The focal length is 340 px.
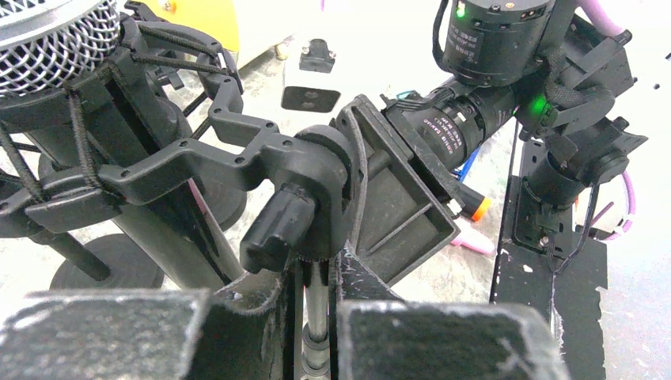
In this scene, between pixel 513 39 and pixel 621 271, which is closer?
pixel 513 39

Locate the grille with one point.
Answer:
(47, 39)

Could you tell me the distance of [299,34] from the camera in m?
0.700

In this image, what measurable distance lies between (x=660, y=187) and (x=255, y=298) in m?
0.647

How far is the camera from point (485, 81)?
0.219 m

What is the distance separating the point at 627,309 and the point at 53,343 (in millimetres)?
511

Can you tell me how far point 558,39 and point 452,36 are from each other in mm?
73

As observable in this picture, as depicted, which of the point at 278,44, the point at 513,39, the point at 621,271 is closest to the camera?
the point at 513,39

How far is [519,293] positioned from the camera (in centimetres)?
38.8

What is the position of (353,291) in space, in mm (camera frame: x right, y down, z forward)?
(4, 23, 79)

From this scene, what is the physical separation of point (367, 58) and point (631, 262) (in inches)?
20.43

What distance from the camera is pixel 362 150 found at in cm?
19.6

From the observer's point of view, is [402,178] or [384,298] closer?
[384,298]

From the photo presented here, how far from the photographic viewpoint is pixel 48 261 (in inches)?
15.00

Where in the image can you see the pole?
(316,313)

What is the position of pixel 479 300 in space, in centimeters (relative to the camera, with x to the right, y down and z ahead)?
(16.3, 12.2, 38.2)

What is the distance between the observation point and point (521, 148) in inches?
20.97

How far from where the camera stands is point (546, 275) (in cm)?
40.1

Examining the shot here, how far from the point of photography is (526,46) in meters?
0.200
